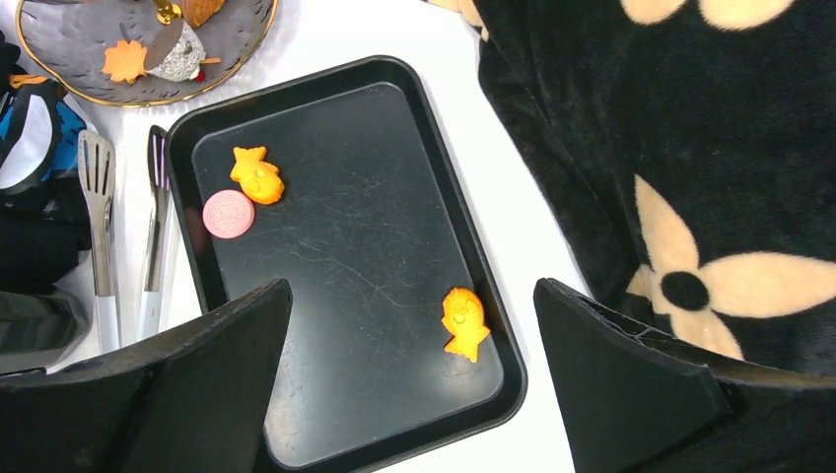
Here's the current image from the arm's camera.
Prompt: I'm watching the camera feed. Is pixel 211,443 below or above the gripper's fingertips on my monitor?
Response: below

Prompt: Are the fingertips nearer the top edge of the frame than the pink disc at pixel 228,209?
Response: no

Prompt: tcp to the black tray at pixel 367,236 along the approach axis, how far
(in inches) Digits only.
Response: 6.5

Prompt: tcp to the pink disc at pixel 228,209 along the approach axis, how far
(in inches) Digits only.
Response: 7.2

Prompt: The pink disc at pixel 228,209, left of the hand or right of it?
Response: left

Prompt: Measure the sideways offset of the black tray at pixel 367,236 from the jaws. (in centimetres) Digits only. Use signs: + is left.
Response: 4.3

